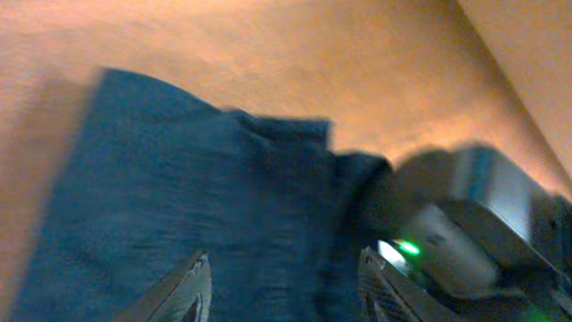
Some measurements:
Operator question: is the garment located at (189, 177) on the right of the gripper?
no
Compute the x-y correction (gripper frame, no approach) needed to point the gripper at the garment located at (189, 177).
9.5 centimeters to the left, 6.7 centimeters down
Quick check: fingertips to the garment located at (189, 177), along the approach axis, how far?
17.8 centimeters
